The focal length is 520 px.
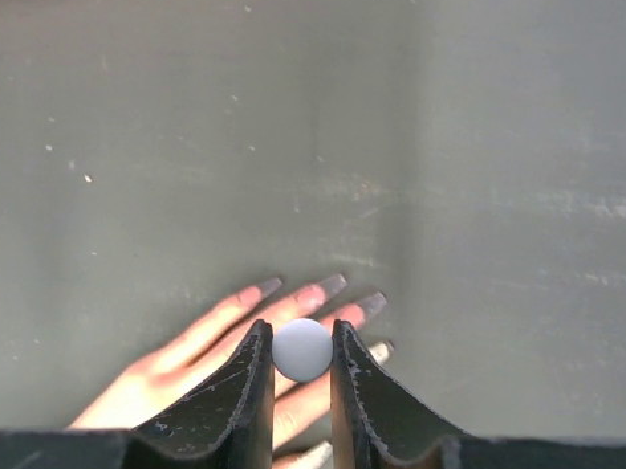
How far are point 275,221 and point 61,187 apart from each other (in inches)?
4.70

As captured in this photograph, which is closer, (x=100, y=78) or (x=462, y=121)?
(x=462, y=121)

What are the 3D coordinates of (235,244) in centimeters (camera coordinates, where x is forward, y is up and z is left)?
(24.6, -0.5, 3.6)

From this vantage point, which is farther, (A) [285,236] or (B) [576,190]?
(A) [285,236]

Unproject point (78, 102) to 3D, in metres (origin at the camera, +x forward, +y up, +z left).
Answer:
(0.262, 0.066, 0.117)

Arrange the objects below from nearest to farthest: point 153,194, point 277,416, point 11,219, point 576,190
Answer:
point 576,190 → point 277,416 → point 153,194 → point 11,219

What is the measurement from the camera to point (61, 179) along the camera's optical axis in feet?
0.889

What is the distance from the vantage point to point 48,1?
0.855 ft

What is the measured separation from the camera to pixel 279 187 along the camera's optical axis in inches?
9.30

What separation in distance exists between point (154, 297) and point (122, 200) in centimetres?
5.1

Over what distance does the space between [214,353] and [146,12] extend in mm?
160

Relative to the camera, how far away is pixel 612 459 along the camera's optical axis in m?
0.032

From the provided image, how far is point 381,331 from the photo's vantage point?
9.05 inches

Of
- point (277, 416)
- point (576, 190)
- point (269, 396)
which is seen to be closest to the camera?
point (269, 396)

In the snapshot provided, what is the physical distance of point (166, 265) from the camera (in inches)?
10.17

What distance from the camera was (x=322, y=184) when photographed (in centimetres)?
23.0

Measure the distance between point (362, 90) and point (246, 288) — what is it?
0.331 ft

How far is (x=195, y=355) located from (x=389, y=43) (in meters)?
0.161

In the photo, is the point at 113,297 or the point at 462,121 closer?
the point at 462,121

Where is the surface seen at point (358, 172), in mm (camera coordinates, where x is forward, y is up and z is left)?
(225, 26, -20)

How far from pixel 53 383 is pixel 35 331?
3.1cm

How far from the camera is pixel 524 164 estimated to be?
205 millimetres

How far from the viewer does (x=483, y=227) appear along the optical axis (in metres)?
0.212
